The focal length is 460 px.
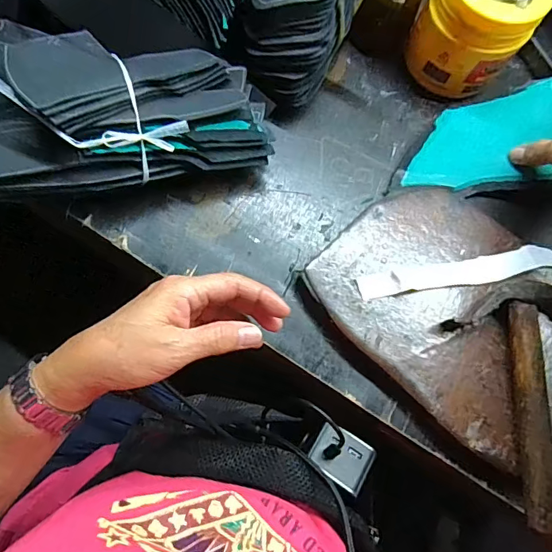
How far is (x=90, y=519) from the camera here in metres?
0.247

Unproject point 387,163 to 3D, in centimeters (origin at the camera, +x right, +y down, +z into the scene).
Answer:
(10.4, -10.9, 45.6)

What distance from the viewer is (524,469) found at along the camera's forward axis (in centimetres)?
37.0

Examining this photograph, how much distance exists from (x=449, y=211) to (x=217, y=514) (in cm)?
31.8

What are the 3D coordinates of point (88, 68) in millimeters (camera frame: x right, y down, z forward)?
(-155, -170, 358)

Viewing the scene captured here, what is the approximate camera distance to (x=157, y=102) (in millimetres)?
372

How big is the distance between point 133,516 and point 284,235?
256 mm

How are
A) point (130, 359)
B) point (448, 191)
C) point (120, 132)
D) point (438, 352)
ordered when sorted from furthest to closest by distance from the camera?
point (448, 191), point (438, 352), point (120, 132), point (130, 359)

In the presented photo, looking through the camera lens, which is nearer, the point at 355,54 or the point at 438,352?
the point at 438,352

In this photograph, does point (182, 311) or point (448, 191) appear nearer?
point (182, 311)

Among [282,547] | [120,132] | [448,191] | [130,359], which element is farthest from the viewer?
[448,191]

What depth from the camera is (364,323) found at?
15.36 inches

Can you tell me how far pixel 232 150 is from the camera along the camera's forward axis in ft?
1.284

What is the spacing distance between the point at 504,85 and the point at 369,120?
166 millimetres

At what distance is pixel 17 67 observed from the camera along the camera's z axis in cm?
34.3

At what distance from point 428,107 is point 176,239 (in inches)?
11.46

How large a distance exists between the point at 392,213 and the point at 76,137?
0.275m

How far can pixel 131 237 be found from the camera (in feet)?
1.297

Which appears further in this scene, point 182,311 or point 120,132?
point 120,132

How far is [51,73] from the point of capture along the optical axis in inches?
13.63

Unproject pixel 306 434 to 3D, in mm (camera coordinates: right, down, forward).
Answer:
(26, 148, 436)

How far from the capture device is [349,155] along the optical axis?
0.453 metres

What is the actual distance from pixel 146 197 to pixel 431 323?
0.270 metres
